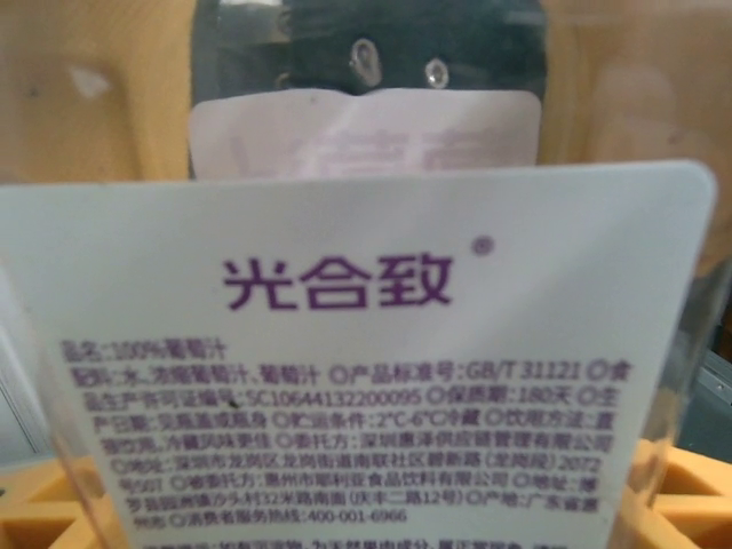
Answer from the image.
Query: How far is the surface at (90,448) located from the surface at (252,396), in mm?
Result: I get 20 millimeters.
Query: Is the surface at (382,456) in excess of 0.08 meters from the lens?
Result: No
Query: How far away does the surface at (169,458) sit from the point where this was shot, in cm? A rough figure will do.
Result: The depth is 5 centimeters.
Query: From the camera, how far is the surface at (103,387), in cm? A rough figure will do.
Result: Its depth is about 5 centimeters.
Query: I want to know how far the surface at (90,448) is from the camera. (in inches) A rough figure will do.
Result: It's 2 inches away.
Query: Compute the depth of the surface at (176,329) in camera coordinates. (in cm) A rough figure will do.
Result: Around 4 centimeters.
